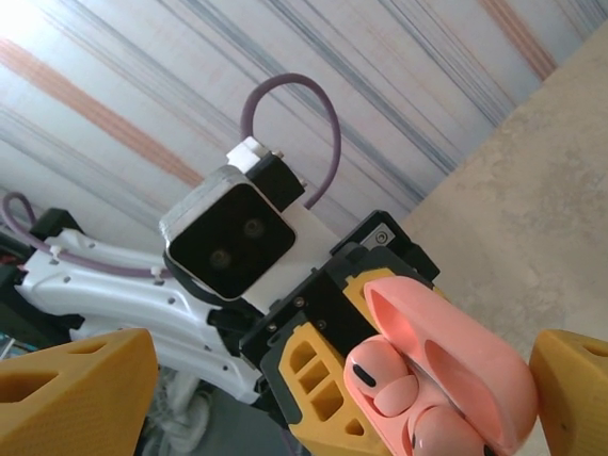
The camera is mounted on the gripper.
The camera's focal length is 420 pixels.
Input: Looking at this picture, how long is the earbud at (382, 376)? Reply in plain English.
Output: 2.1 cm.
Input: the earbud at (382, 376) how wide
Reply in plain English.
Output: 1.4 cm wide.
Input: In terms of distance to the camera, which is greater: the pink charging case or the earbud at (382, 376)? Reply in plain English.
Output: the earbud
